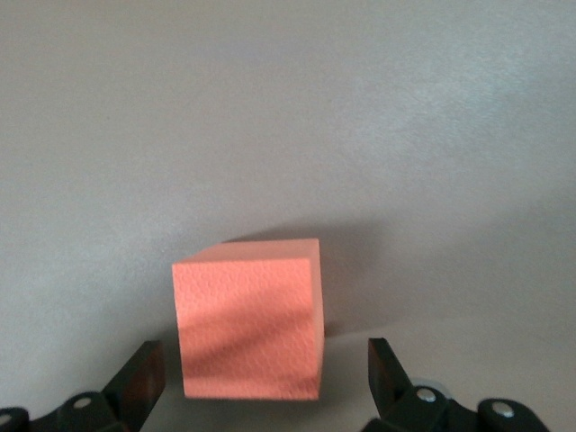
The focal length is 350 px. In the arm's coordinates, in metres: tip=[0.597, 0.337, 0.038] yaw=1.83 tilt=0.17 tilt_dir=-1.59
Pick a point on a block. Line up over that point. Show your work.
Block: pixel (248, 296)
Where the gripper would land: (267, 344)
Offset right in the image ~ -0.002 m
Offset up in the image ~ 0.029 m
Image right, in the arm's axes = (cos(yaw), sin(yaw)) = (cos(1.83), sin(1.83)) = (-0.256, 0.967)
Image up, in the arm's axes = (-sin(yaw), cos(yaw)) = (-0.967, -0.256)
Move = offset right * image right + offset up * image up = -0.002 * (-0.256, 0.967) + 0.029 * (-0.967, -0.256) = (-0.028, -0.009) m
New position = tip + move = (0.597, 0.337) + (-0.028, -0.009) = (0.569, 0.328) m
Length of the move = sqrt((-0.028)**2 + (-0.009)**2) = 0.029 m
Lined up already (within 0.02 m)? 0.029 >= 0.02, so no
